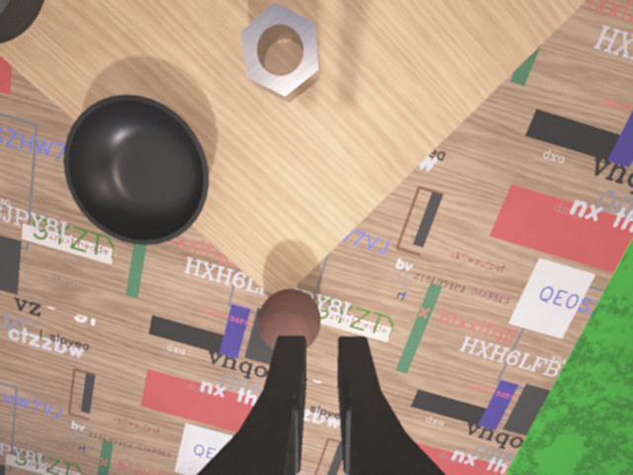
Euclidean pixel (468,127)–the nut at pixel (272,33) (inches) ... 4.9
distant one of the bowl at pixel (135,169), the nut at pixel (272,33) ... bowl
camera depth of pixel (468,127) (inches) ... 7.5
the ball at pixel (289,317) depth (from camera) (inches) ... 7.1
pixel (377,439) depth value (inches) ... 2.6
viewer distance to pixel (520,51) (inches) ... 7.1
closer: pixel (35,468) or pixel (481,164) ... pixel (481,164)
